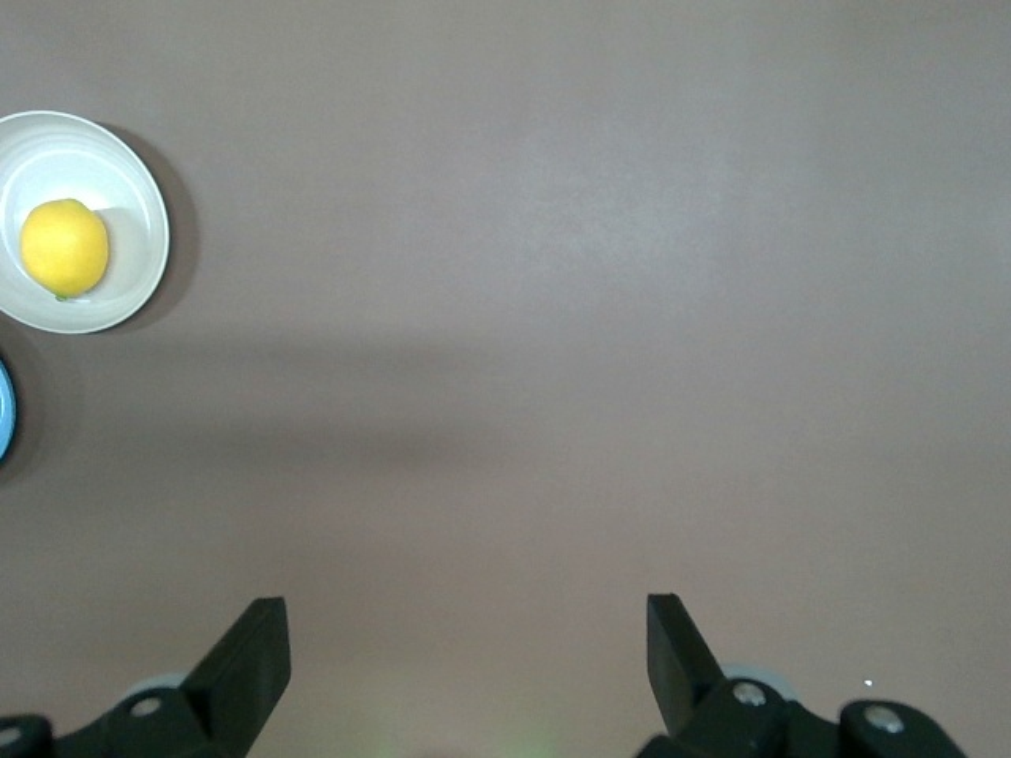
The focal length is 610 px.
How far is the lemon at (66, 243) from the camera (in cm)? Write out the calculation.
Actual size: about 7.4 cm
Opposite edges: (39, 282), (90, 212)
Size in pixels = sqrt((90 - 39)^2 + (282 - 212)^2) = 87 px
Distance = focal length * actual size / size in pixels = 610 * 7.4 / 87 = 51.9 cm
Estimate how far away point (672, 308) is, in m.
0.598
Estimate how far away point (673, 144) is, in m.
0.571
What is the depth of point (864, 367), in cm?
61.1
